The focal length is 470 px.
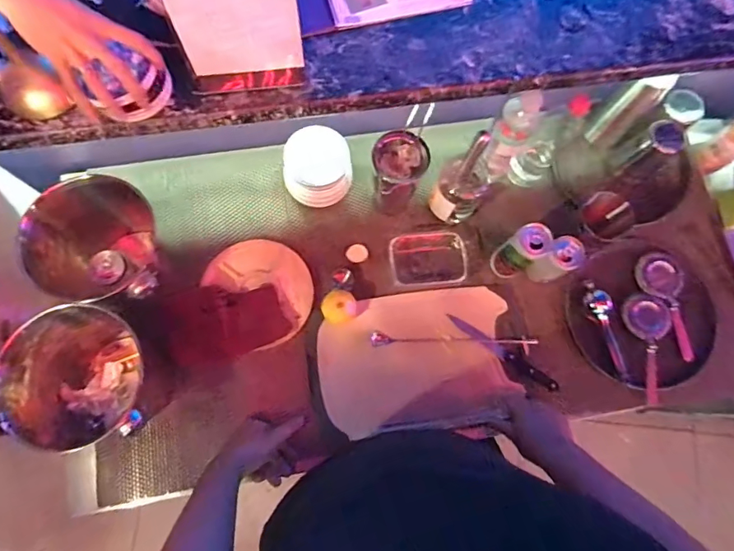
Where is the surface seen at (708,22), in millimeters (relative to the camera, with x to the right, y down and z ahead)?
(514, -380, 708)

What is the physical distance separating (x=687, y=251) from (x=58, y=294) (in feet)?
3.733

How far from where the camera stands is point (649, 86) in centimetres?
81.6

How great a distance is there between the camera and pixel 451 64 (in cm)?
66.5

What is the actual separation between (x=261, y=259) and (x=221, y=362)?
0.635ft

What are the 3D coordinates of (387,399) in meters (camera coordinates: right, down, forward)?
(0.036, 0.216, 0.809)

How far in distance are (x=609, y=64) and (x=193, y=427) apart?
2.852ft

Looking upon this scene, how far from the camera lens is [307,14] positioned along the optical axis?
0.669 meters

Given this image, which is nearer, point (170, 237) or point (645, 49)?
point (645, 49)

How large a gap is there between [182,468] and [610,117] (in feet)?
3.339

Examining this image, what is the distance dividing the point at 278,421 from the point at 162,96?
1.708ft

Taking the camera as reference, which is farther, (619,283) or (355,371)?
(619,283)

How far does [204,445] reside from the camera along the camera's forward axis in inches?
31.47

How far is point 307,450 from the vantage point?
0.777 meters

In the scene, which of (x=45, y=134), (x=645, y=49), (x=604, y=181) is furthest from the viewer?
(x=604, y=181)

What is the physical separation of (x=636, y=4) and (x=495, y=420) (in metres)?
0.695

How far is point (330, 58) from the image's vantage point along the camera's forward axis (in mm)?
657

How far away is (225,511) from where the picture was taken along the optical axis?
0.612 meters

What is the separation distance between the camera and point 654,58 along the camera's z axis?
693 mm

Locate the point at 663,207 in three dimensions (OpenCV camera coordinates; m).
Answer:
(0.605, -0.139, 0.956)

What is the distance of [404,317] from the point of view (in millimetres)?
834

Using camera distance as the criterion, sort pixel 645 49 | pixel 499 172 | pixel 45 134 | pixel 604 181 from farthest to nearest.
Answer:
pixel 604 181, pixel 499 172, pixel 645 49, pixel 45 134

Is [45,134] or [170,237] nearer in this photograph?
[45,134]
